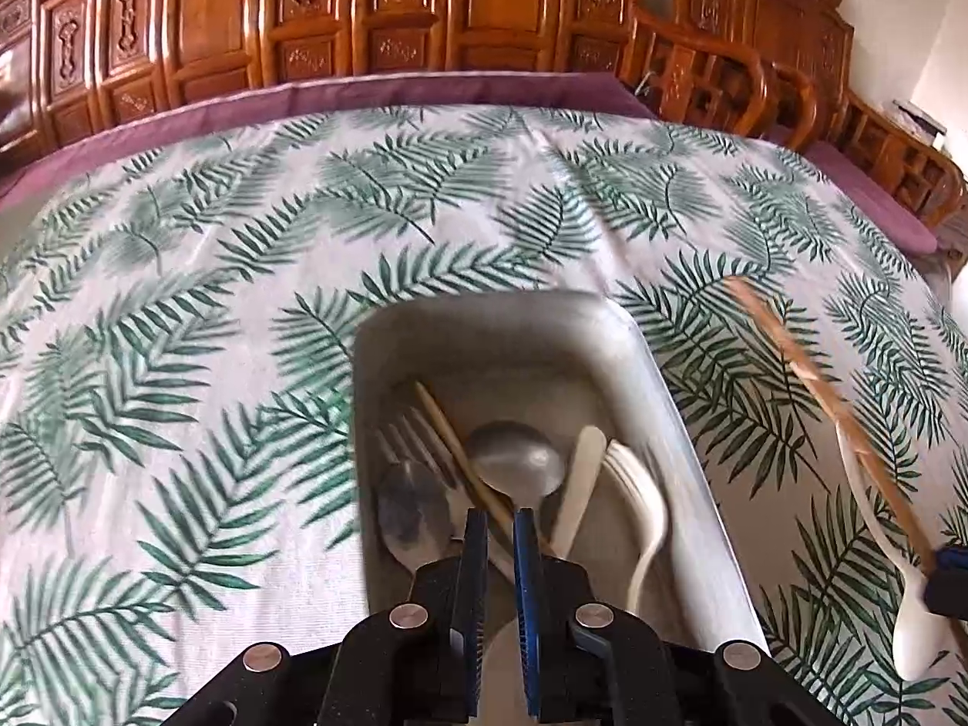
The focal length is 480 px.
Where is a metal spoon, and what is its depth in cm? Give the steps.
Position in the image: (514, 466)
Edges: (478, 428), (553, 492)
Span in the image = sqrt((553 - 478)^2 + (492 - 428)^2) = 99 px
True span: about 4.6 cm
Distance from the camera = focal length * true span / span in the image = 480 * 4.6 / 99 = 22.3 cm
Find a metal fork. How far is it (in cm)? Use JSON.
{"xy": [409, 437], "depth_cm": 20.7}
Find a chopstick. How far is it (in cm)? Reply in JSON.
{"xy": [455, 452], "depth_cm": 21.0}
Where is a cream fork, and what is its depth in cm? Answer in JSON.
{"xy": [636, 489], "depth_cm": 20.0}
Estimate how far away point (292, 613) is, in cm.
16.7
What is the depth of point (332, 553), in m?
0.185
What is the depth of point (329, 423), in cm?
22.1
